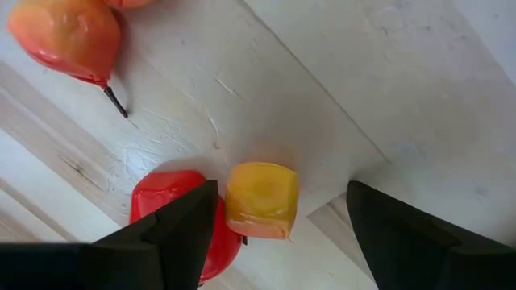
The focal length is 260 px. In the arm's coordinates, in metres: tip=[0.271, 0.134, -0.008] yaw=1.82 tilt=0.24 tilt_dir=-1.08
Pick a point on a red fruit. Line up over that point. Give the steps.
Red fruit: at (164, 186)
Spot straight below the gripper: (284, 191)
Error right in the picture ≈ -0.052 m
Error up in the picture ≈ -0.001 m
Picture right, in the arm's axes = (cos(yaw), sin(yaw)) = (cos(1.82), sin(1.82)) = (-0.247, 0.969)
Picture up, in the arm's axes = (-sin(yaw), cos(yaw)) = (-0.969, -0.247)
Move = error right × picture right + error up × picture up = -0.052 × (-0.247, 0.969) + (-0.001) × (-0.969, -0.247) = (0.014, -0.050) m
New position = tip + move = (0.271, 0.134) + (0.014, -0.050) = (0.285, 0.084) m
Distance to move = √(0.014² + (-0.050)²) = 0.052 m
Lined up before moving (within 0.02 m)? 0.052 ≥ 0.02, so no
